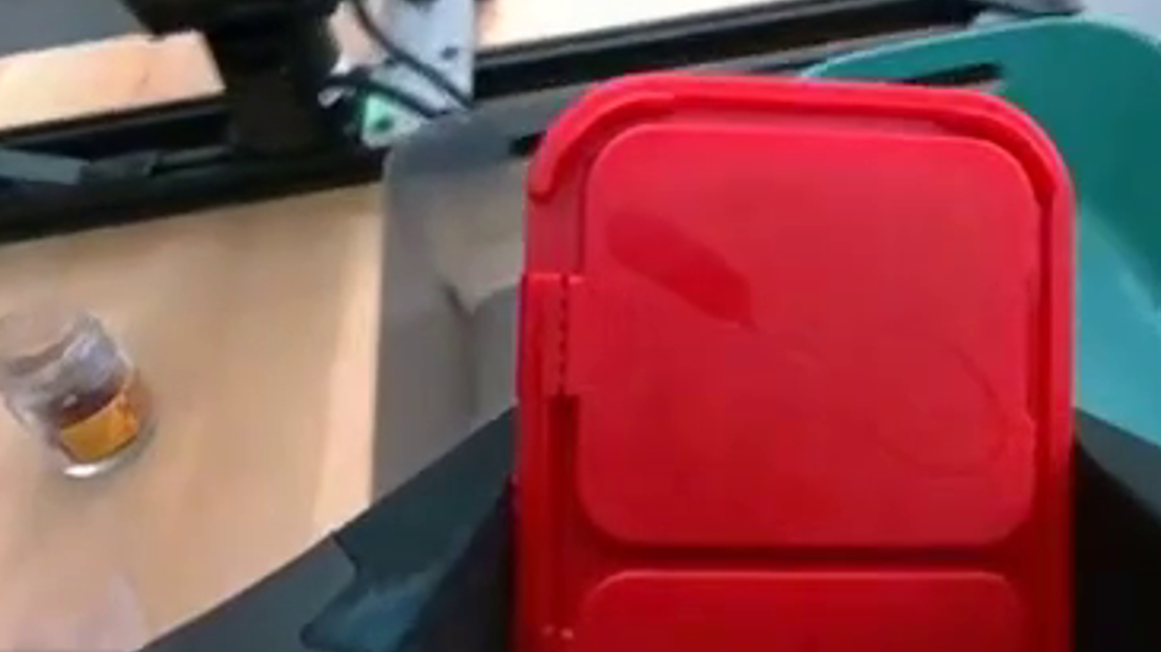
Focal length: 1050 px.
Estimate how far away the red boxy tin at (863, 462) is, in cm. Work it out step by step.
Physical size ≈ 4.7 cm
Opposite edges: (516, 462), (1070, 462)
Size in pixels = 1070 - 516 = 554 px
Depth = focal length · physical size / size in pixels = 1050 · 4.7 / 554 = 8.9 cm
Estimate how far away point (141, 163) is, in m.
0.505
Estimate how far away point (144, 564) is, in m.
0.360
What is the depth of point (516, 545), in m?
0.087
